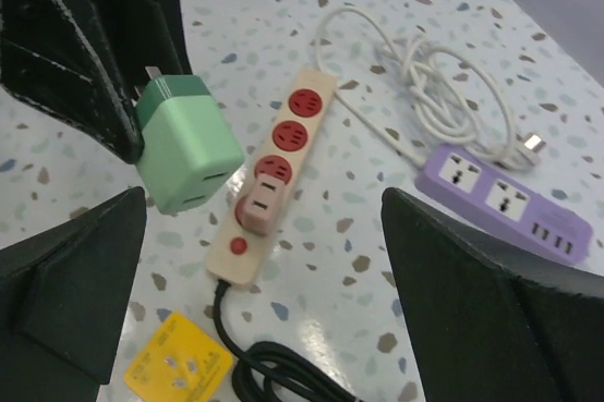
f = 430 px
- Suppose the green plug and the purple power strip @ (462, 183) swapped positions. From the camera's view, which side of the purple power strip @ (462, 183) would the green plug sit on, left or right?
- Right.
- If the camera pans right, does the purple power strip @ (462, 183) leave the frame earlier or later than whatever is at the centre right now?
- Later.
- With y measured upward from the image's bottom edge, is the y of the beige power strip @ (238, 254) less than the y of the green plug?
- Yes.
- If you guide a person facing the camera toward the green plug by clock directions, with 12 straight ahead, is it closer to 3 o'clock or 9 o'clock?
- 3 o'clock.
